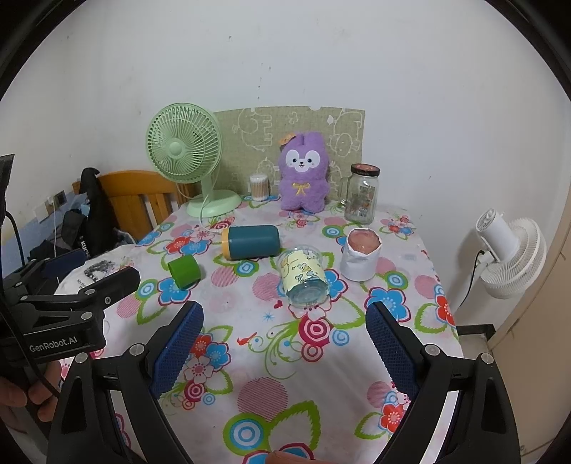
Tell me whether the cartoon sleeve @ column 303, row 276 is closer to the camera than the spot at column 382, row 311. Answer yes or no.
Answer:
No
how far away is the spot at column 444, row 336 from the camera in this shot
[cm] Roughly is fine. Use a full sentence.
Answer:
Seen from the camera, the spot at column 444, row 336 lies at a depth of 25 cm.
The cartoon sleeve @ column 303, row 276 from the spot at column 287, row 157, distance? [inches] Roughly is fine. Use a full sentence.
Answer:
The cartoon sleeve @ column 303, row 276 and the spot at column 287, row 157 are 15 in apart.
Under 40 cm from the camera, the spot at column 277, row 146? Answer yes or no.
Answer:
No
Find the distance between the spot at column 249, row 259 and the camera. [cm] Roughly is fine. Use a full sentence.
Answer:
Along the camera's viewing axis, the spot at column 249, row 259 is 43 cm out.
